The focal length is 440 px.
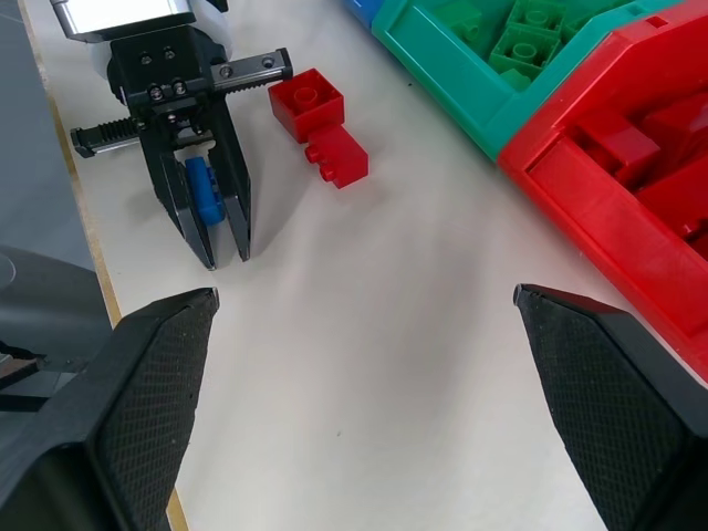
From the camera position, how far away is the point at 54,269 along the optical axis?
414mm

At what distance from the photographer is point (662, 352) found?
67mm

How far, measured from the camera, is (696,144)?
0.184 metres

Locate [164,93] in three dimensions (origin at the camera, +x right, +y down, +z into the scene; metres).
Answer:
(-0.078, -0.073, 0.186)

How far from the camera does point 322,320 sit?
199 mm

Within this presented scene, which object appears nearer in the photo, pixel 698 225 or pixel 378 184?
pixel 698 225

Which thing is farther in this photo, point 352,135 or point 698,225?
point 352,135

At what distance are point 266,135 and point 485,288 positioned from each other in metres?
0.151

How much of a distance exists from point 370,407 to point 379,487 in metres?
0.030

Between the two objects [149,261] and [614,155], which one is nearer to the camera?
[614,155]

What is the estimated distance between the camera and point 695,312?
15.4 cm

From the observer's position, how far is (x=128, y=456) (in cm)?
6.0

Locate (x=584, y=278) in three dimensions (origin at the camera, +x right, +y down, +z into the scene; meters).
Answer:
(0.111, 0.006, 0.202)

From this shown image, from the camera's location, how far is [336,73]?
28.1 cm

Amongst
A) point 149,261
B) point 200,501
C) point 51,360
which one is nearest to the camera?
point 200,501

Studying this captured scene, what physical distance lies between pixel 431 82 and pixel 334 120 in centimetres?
5.6

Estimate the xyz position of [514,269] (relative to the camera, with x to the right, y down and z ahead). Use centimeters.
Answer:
(8.0, 0.2, 20.6)

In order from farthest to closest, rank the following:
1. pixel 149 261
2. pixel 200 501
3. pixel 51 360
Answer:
pixel 51 360 → pixel 149 261 → pixel 200 501

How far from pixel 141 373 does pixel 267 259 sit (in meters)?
0.151

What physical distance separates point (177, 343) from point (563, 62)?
0.613 ft

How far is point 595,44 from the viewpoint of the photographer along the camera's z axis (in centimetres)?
17.3

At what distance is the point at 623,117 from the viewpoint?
0.601 ft

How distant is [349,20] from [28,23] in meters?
0.227
